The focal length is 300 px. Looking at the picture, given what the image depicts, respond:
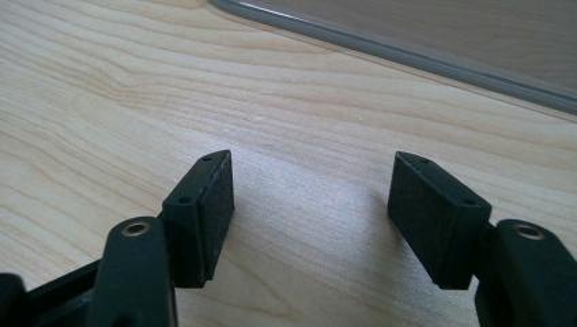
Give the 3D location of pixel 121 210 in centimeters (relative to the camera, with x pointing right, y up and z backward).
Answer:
(-6.0, -1.7, -10.6)

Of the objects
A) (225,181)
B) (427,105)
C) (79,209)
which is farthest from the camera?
(427,105)

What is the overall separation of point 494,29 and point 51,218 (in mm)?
219

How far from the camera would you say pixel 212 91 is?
13.4 centimetres

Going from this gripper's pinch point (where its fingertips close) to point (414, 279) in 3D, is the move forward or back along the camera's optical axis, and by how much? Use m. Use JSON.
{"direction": "back", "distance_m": 0.017}

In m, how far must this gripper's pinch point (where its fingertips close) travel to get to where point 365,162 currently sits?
0.023

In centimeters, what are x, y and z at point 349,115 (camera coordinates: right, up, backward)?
(2.6, 2.1, -12.8)

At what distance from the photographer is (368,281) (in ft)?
0.311

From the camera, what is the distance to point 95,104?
0.130 m

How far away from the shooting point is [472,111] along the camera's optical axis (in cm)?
12.9

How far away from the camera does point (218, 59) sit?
5.67 inches

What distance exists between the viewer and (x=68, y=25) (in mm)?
157

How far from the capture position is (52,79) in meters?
0.137

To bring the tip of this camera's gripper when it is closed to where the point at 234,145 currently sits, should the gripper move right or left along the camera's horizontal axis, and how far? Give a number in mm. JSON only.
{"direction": "left", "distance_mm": 30}

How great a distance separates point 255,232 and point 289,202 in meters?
0.016

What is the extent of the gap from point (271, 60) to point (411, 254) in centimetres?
10.5

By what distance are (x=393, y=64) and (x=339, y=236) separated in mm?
90

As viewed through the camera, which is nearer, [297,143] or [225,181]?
[225,181]

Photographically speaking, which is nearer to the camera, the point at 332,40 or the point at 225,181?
the point at 225,181

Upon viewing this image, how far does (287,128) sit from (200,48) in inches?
2.60

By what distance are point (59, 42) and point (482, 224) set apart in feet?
0.641

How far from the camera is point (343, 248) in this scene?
0.100 metres

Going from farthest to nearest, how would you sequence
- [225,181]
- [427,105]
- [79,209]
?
[427,105], [79,209], [225,181]

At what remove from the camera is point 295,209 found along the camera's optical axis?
0.350 ft

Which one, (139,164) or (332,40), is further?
(332,40)

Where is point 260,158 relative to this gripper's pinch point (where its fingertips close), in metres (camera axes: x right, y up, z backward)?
(-0.020, 0.008, -0.004)

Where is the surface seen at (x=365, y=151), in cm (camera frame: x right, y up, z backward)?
(3.1, 0.5, -11.9)
